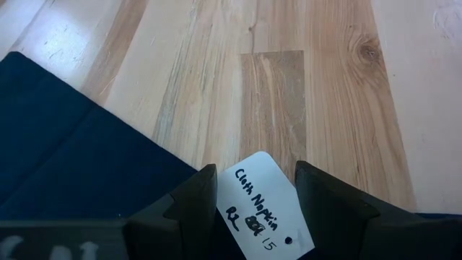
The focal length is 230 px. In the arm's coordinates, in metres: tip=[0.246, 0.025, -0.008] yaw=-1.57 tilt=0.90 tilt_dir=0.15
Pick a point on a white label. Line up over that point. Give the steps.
White label: at (263, 206)
Where the gripper would land: (255, 175)
Offset right in the picture ≈ 0.003 m
Offset up in the picture ≈ -0.015 m
Picture right, in the arm's axes = (cos(yaw), sin(yaw)) = (cos(-1.57), sin(-1.57)) = (0.001, -1.000)
Picture up, in the arm's axes = (-sin(yaw), cos(yaw)) = (1.000, 0.001)
Move = offset right × picture right + offset up × picture up = 0.003 × (0.001, -1.000) + (-0.015) × (1.000, 0.001) = (-0.015, -0.003) m
New position = tip + move = (0.246, 0.025) + (-0.015, -0.003) = (0.231, 0.022) m
Distance to move = √((-0.015)² + (-0.003)²) = 0.015 m
Lined up before moving (within 0.02 m)? 0.015 < 0.02, so yes
